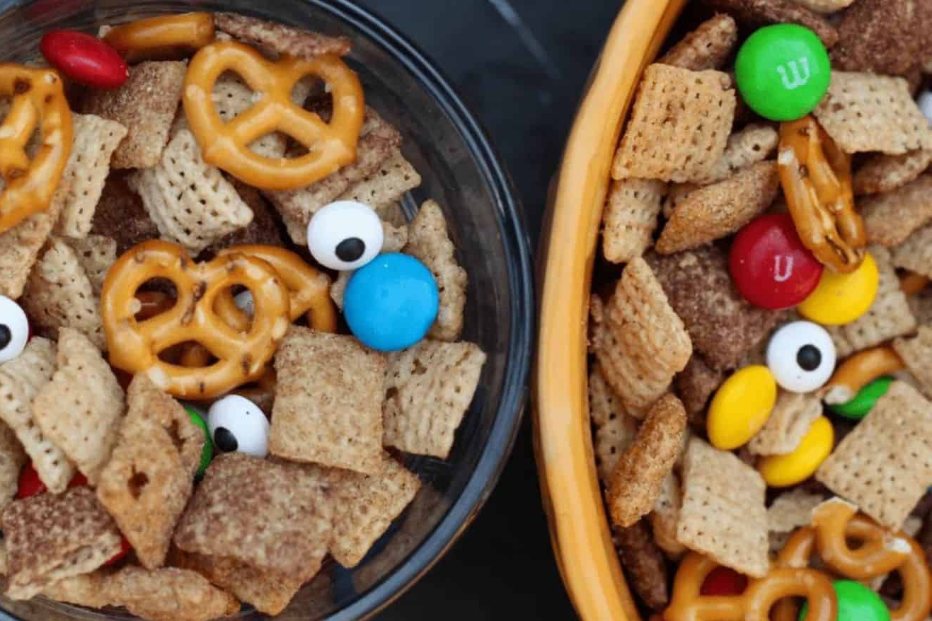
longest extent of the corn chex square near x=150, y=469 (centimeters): 2.3
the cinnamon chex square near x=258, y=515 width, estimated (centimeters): 1.9
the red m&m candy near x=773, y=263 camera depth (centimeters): 26.1
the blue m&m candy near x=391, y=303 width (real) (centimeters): 1.4
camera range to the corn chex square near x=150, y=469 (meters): 0.244
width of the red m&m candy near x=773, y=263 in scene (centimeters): 1.3
